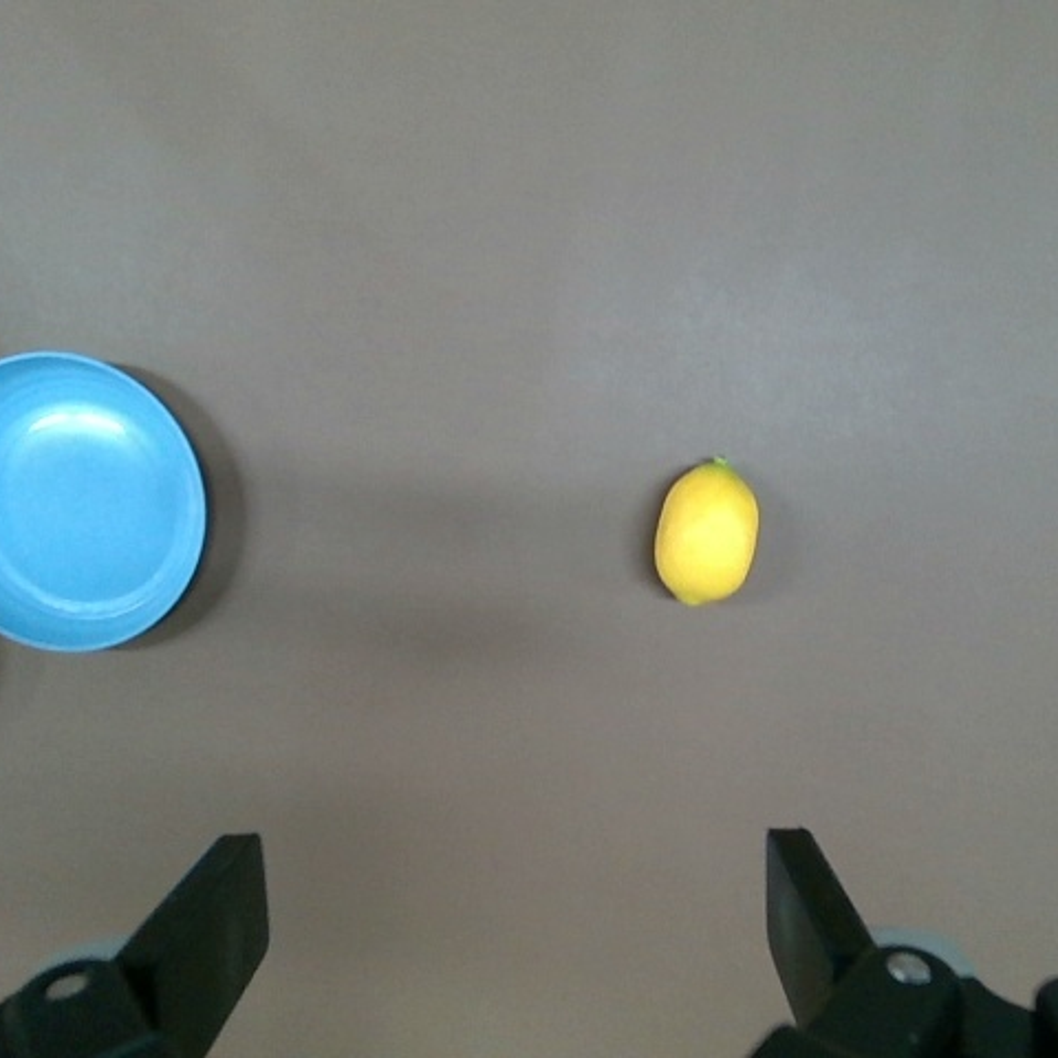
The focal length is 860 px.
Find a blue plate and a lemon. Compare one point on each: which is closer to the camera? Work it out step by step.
Blue plate: at (56, 474), depth ≈ 57.6 cm
Lemon: at (708, 527), depth ≈ 51.5 cm
Depths: 51.5 < 57.6
Closer to the camera: lemon
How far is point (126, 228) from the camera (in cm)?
56.6
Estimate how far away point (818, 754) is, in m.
0.591
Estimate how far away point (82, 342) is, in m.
0.577
